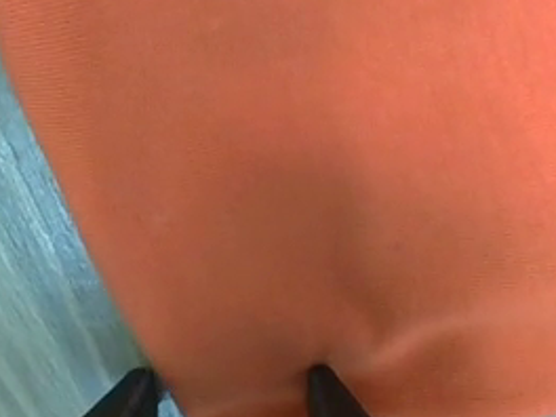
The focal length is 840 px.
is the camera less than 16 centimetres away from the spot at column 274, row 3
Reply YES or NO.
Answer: YES
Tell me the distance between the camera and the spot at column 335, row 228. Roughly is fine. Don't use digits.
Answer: thirteen centimetres
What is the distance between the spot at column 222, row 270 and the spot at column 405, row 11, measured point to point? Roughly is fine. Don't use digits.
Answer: five centimetres
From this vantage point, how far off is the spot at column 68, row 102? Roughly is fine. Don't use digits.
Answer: thirteen centimetres
